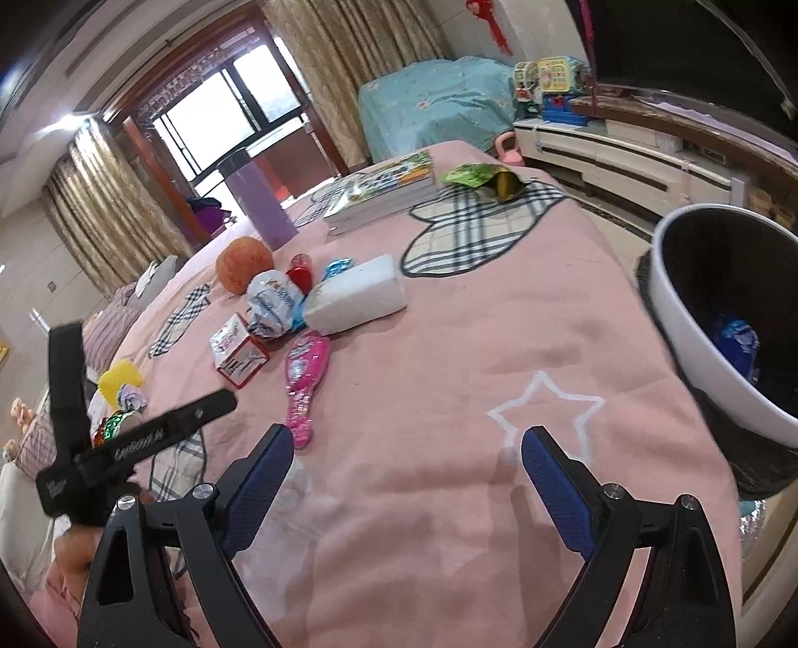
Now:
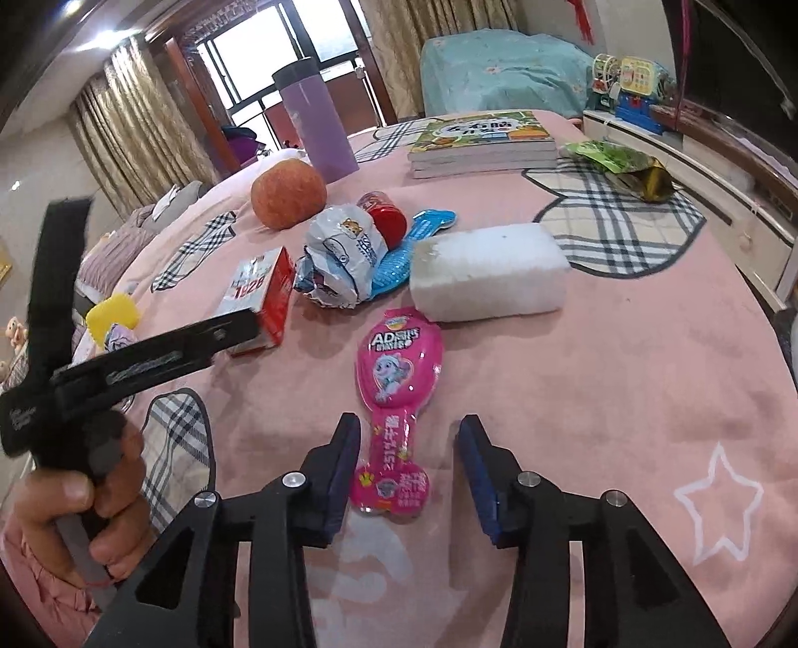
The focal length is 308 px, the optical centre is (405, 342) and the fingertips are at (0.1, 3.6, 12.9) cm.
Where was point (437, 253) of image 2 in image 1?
[320, 291]
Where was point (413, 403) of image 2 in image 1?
[308, 384]
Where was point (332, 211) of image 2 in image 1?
[262, 275]
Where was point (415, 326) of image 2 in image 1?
[312, 339]
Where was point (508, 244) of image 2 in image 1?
[362, 274]
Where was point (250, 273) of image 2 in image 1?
[226, 331]
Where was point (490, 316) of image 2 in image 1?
[358, 323]
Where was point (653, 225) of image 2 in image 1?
[505, 221]
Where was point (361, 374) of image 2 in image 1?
[286, 374]
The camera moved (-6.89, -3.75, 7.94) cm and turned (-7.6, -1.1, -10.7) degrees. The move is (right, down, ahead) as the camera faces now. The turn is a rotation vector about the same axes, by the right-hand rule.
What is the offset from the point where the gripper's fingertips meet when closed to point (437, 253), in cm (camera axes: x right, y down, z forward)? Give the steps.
In image 1: (320, 291)
Lens distortion: small
Without the rotation = (320, 291) rotated by (7.6, 1.1, 10.7) degrees = (339, 233)
Parallax in x = 339 − 437 = -98 px
Pixels from centre = 339 − 405 = -66 px
Depth = (focal length × move right − pixels from centre × move ahead) / parallax = (308 × (-6.89) − (-66) × 7.94) / (-98) = (-2122.12 − (-524.04)) / (-98) = -1598.08 / (-98) = 16.3 cm
Right of the camera ≈ 1.8 cm
Down from the camera ≈ -4.9 cm
Offset = (right, down, depth) − fingertips = (1.8, -4.9, 16.3) − (0.1, 3.6, 12.9) = (1.7, -8.5, 3.4) cm
Between the fingers? no
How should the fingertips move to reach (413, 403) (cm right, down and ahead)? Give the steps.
In image 1: (308, 384)
Lens distortion: small
Without the rotation = (308, 384) rotated by (7.6, 1.1, 10.7) degrees = (313, 325)
Parallax in x = 313 − 413 = -100 px
Pixels from centre = 313 − 405 = -92 px
Depth = (focal length × move right − pixels from centre × move ahead) / parallax = (308 × (-6.89) − (-92) × 7.94) / (-100) = (-2122.12 − (-730.48)) / (-100) = -1391.64 / (-100) = 13.9 cm
Right of the camera = (x − centre x) × depth / focal length = (413 − 405) × 13.9 / 308 = 0.4 cm
Down from the camera = (y − centre y) × depth / focal length = (403 − 342) × 13.9 / 308 = 2.8 cm
Offset = (right, down, depth) − fingertips = (0.4, 2.8, 13.9) − (0.1, 3.6, 12.9) = (0.3, -0.8, 1.0) cm
Between the fingers? maybe
